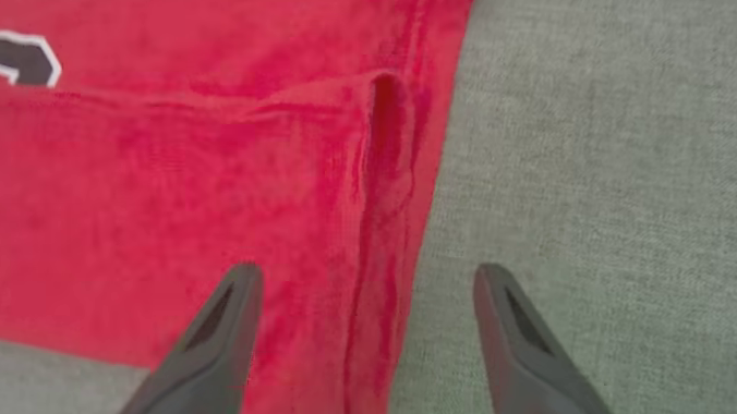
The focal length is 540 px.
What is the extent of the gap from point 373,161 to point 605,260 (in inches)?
2.79

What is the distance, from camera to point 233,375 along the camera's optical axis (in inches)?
3.41

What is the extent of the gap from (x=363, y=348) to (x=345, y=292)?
16mm

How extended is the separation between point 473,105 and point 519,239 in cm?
4.5

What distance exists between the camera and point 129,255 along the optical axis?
16.4cm

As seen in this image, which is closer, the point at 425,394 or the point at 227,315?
the point at 227,315

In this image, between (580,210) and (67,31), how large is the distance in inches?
7.44

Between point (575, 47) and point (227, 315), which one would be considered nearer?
point (227, 315)

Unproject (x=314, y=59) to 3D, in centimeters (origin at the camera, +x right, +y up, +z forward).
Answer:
(-1.8, 4.8, 17.4)

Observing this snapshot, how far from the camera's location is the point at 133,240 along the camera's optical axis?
164 mm

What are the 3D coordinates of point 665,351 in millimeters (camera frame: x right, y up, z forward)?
(79, -38, 145)

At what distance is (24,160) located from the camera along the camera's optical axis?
175 mm

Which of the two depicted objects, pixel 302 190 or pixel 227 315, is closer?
pixel 227 315

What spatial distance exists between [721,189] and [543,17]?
0.075 metres

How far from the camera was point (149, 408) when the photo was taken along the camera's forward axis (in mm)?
72

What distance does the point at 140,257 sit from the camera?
0.534ft

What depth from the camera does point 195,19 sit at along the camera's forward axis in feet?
0.612

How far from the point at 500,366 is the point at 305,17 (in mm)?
133

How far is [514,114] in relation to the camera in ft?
0.547

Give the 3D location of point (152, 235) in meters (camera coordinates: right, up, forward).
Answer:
(-0.066, -0.009, 0.163)

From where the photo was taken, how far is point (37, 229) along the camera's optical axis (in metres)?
0.170
